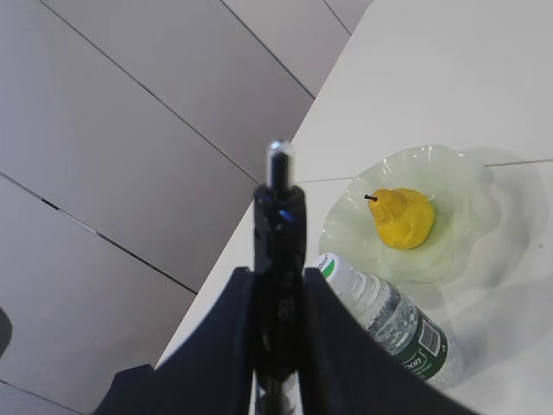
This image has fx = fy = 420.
| the yellow pear observed depth | 49 cm |
| breadth of the yellow pear | 7 cm |
| depth of the bottle | 34 cm |
